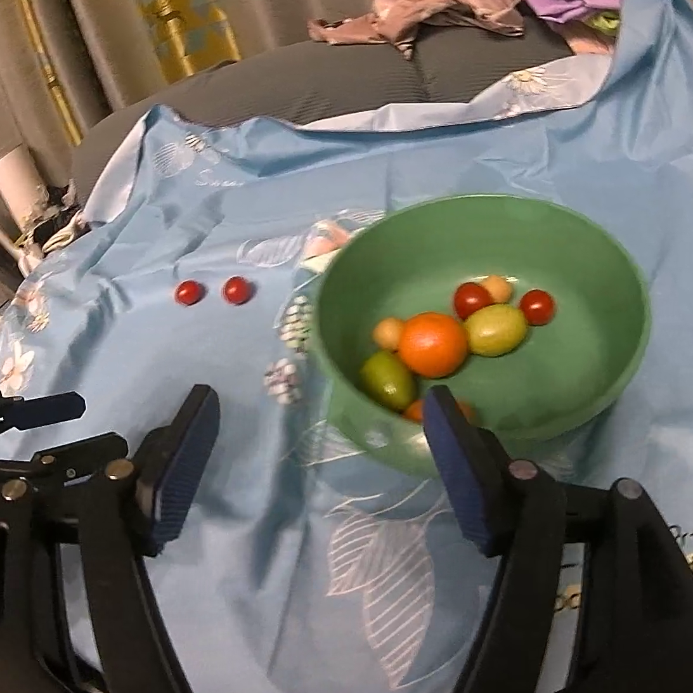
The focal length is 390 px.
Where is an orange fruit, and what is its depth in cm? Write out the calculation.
Pixel: (434, 340)
Endpoints: (426, 376), (442, 313)
Size in the image = √((442 − 426)² + (376 − 313)²) = 65 px
Actual size ≈ 4.2 cm
Distance = focal length × actual size ÷ size in the image = 390 × 4.2 ÷ 65 = 25.2 cm
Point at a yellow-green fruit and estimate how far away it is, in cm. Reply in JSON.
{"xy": [498, 329], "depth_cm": 23.6}
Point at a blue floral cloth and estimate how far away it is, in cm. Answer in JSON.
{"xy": [317, 576], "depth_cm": 16.9}
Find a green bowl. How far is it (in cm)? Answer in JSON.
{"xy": [571, 366], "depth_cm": 22.1}
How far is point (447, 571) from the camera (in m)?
0.154
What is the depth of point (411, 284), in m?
0.302
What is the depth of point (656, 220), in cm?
30.9
